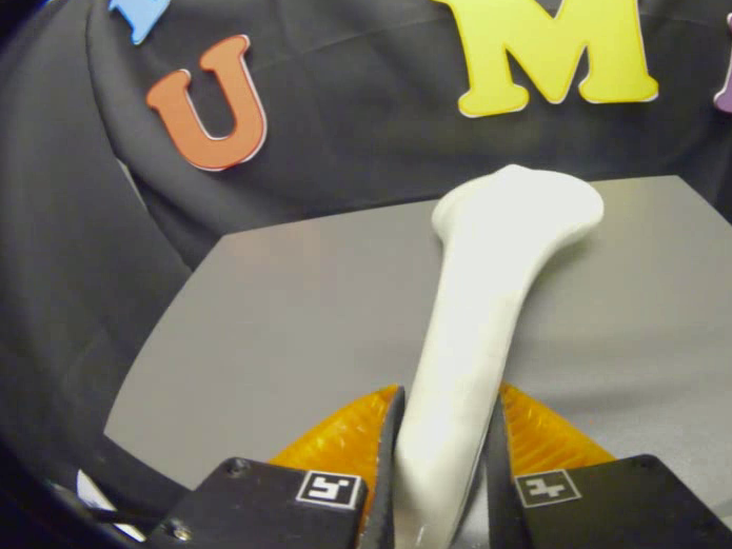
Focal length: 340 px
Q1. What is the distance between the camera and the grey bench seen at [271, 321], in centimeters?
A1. It's roughly 24.3 cm from the lens.

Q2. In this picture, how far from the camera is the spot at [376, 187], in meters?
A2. About 0.698 m.

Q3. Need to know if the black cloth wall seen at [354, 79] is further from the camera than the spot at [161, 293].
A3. Nope.

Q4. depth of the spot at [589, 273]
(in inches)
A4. 7.0 in or so.

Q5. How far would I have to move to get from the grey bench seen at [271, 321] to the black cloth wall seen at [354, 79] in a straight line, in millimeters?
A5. 515 mm or so.

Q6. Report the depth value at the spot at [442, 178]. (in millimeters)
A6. The spot at [442, 178] sits about 634 mm away.

